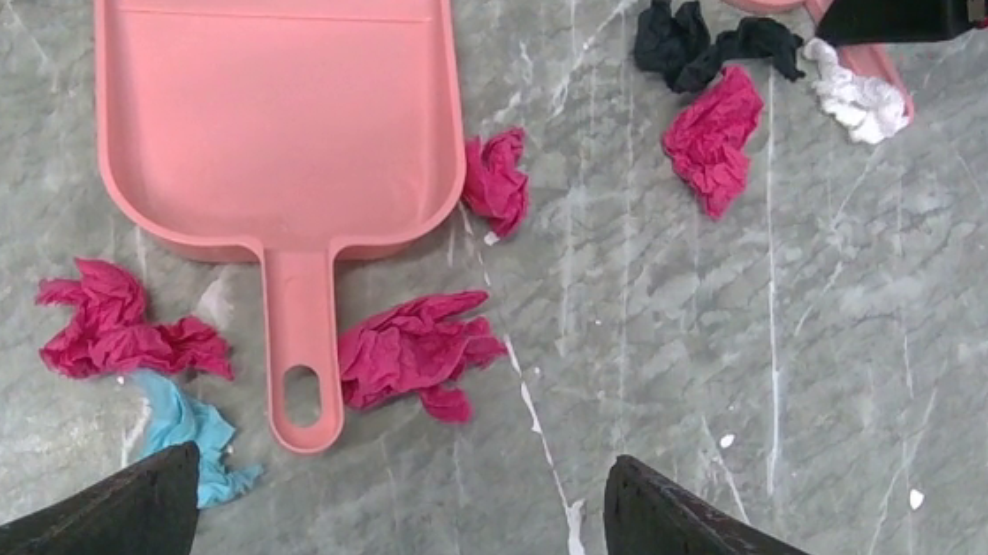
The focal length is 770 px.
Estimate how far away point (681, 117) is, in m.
0.342
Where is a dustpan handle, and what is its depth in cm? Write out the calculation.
Location: (294, 269)
Edges: (268, 352), (337, 349)
Apparent size = √((337 - 268)² + (352 - 349)²) = 69 px
Real size ≈ 2.5 cm
Distance from the camera = focal length · real size / apparent size = 770 · 2.5 / 69 = 27.9 cm
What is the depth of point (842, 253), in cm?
37.3
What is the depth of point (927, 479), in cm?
37.1
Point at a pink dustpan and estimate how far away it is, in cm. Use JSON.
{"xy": [280, 89], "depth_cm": 32.0}
